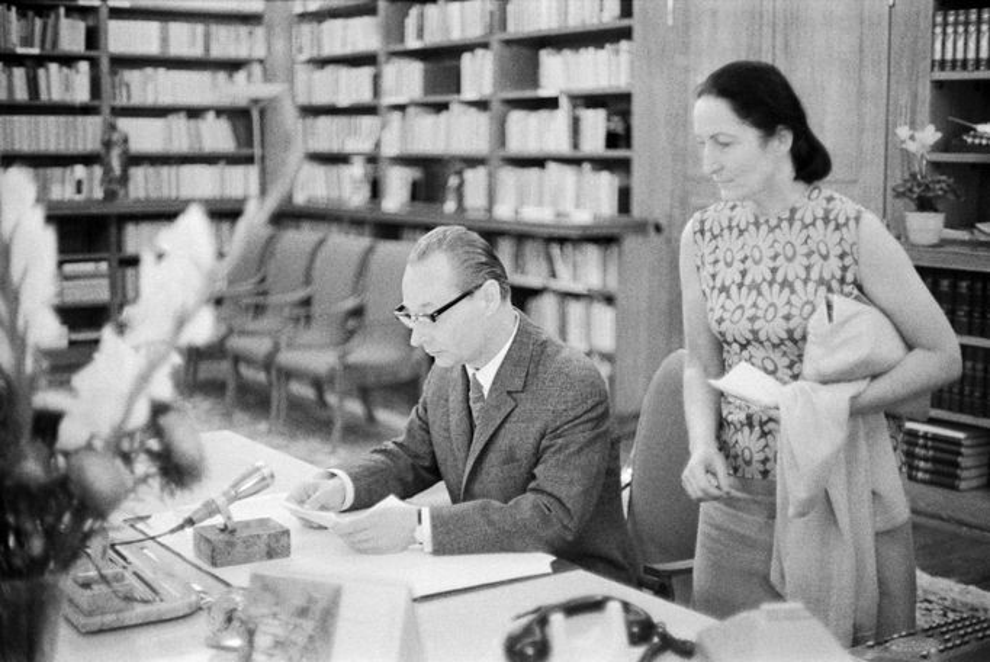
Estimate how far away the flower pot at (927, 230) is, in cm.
509.8
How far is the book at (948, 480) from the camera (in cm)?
529.3
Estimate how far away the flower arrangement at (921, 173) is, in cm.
506.6
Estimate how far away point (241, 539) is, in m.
2.143
